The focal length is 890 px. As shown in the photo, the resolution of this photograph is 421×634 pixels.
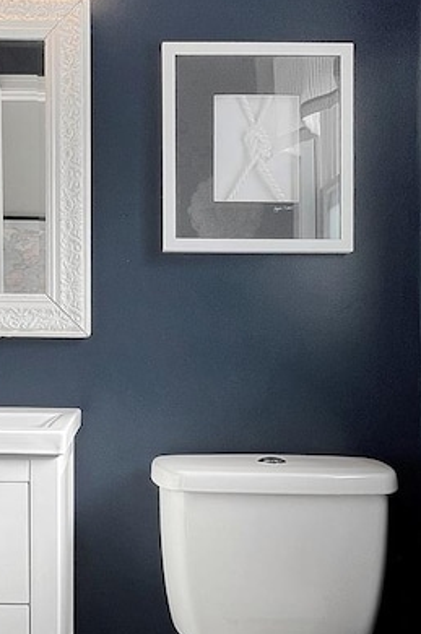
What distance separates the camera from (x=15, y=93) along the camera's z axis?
192 centimetres

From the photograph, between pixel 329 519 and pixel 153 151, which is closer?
pixel 329 519

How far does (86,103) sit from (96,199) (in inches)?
7.7

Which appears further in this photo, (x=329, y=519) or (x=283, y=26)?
(x=283, y=26)

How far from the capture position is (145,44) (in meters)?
1.97

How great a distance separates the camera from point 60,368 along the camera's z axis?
1908 mm

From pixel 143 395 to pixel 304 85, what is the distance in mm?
735

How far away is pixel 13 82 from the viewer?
1.92 meters

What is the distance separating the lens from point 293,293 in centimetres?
196

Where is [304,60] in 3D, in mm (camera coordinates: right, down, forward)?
(192, -529, 1974)

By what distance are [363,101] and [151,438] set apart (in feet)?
2.79

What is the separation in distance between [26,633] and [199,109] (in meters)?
1.13

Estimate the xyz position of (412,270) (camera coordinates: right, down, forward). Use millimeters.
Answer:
(431, -93, 2002)

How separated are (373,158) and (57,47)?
2.32 ft

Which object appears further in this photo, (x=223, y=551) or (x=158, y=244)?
(x=158, y=244)

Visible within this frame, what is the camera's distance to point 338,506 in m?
1.63

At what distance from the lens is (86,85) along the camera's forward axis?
192 cm

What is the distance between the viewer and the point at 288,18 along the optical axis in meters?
2.00

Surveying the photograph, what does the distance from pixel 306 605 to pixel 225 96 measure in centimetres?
106

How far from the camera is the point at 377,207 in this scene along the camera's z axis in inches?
78.7

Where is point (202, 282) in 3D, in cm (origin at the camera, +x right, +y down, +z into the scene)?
(-2, -7, 194)
